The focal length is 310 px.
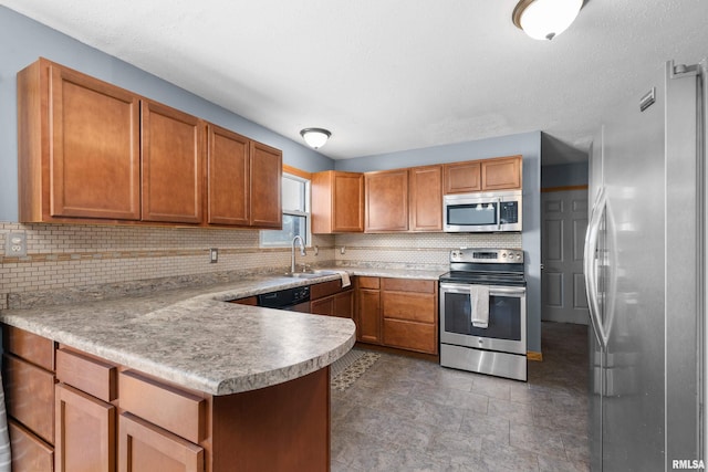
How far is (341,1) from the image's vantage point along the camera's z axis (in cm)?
157

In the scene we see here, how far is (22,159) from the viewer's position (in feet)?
5.24

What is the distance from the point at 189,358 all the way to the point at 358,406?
187cm

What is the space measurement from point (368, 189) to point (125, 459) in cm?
347

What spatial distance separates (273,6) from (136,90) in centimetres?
125

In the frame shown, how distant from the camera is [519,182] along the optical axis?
3232 mm

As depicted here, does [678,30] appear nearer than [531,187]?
Yes

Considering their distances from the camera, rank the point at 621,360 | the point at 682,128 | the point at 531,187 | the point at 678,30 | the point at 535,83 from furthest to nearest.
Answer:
1. the point at 531,187
2. the point at 535,83
3. the point at 678,30
4. the point at 621,360
5. the point at 682,128

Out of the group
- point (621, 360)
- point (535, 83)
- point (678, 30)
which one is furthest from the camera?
point (535, 83)

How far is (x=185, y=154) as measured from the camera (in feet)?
6.84

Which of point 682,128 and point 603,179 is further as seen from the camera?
point 603,179

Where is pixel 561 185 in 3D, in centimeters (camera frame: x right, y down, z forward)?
(331, -81, 498)

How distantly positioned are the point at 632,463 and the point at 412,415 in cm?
145

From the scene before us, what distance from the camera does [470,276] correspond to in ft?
11.2

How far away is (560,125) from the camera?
327 cm

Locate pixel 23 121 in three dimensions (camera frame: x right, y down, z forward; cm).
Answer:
(-168, -58, 158)

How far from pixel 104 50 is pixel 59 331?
1.78m

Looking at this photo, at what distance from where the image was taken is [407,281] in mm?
3447

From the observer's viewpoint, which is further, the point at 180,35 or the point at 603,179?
the point at 180,35

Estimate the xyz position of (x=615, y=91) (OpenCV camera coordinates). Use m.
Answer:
(2.11, -1.17, 2.52)

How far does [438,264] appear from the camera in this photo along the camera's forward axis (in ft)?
13.2

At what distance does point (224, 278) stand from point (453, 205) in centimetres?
251

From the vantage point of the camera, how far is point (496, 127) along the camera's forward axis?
11.0ft
